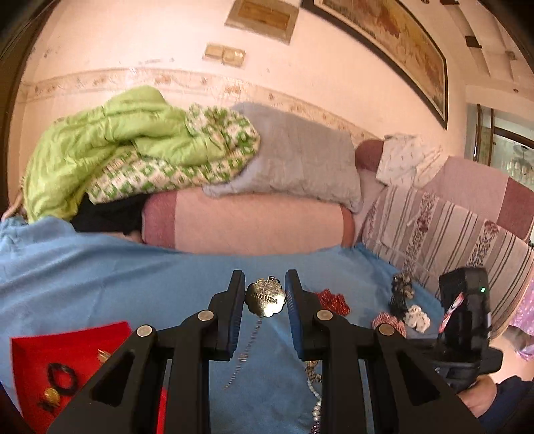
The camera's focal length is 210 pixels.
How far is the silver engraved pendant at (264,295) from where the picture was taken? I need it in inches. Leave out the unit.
4.4

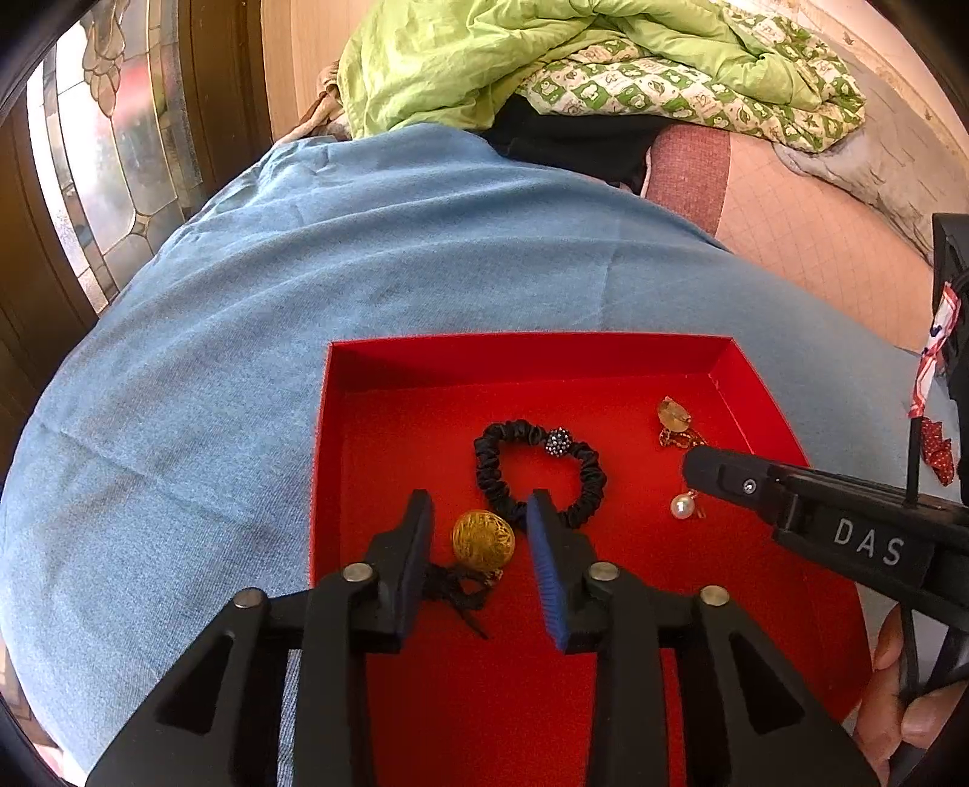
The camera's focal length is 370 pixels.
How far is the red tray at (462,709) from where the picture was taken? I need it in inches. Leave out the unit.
4.0

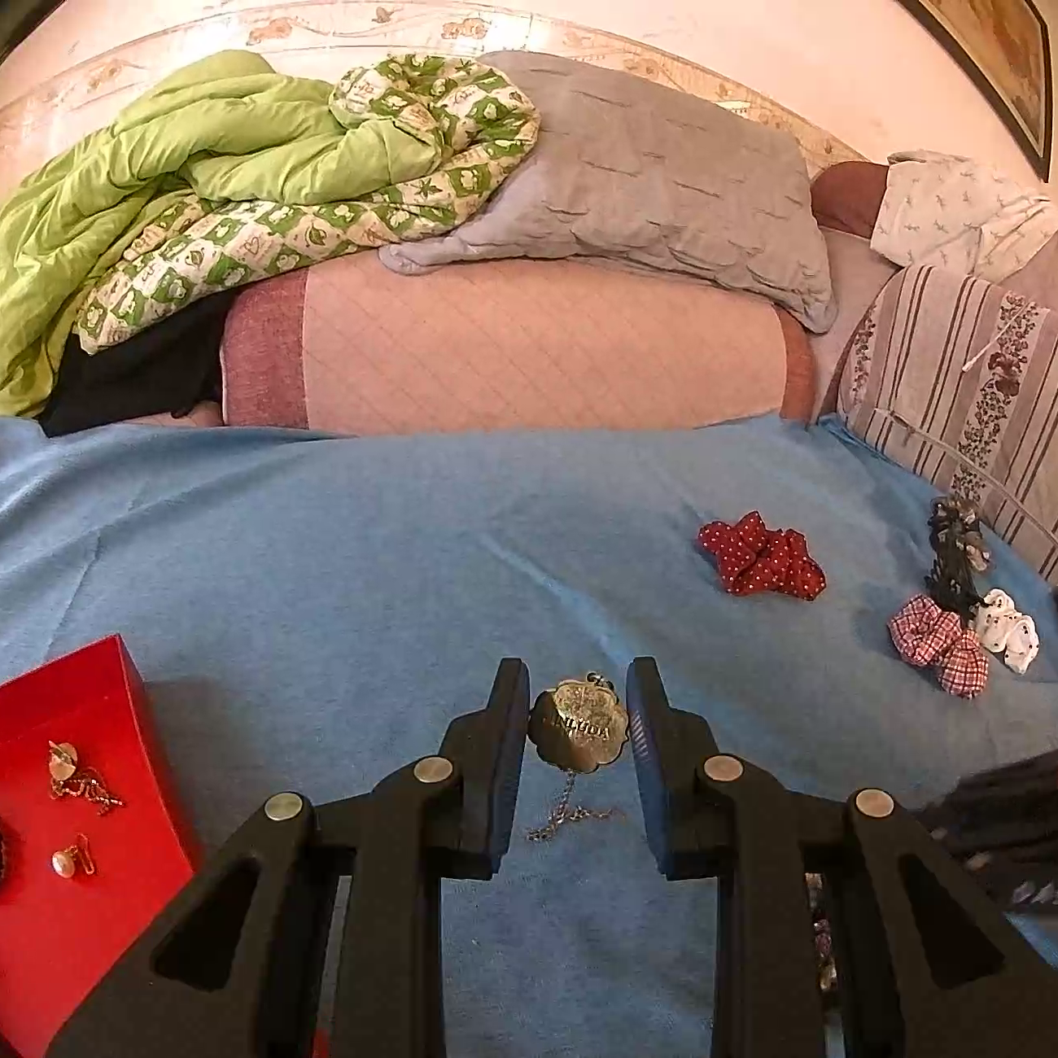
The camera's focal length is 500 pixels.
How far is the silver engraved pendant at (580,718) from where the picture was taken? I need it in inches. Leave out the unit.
4.3

